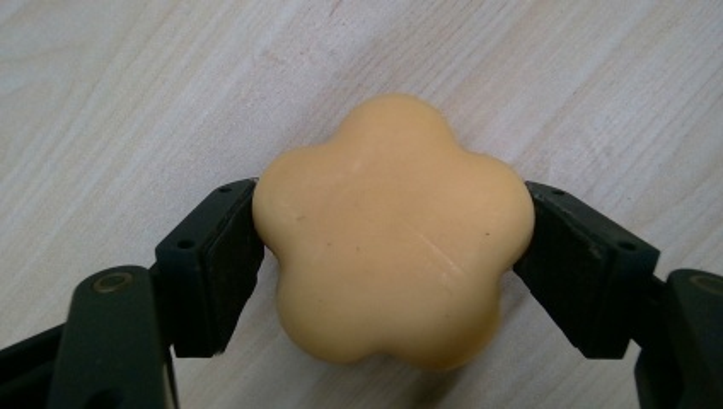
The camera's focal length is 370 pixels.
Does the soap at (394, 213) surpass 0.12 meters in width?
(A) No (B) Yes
A
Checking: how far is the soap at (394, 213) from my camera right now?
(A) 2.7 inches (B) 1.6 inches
A
